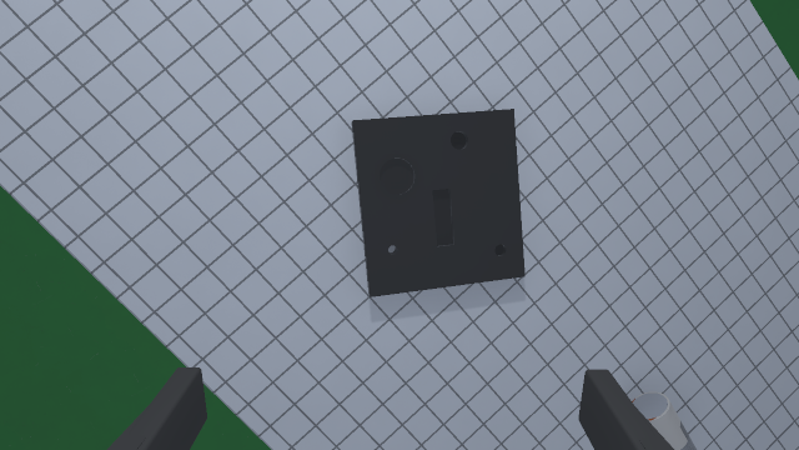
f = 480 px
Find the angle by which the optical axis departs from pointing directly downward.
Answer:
11 degrees
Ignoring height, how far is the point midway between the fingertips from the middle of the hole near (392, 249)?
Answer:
0.04 m
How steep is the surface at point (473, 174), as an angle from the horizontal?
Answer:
0 degrees
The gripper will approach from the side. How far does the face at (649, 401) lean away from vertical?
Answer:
0 degrees
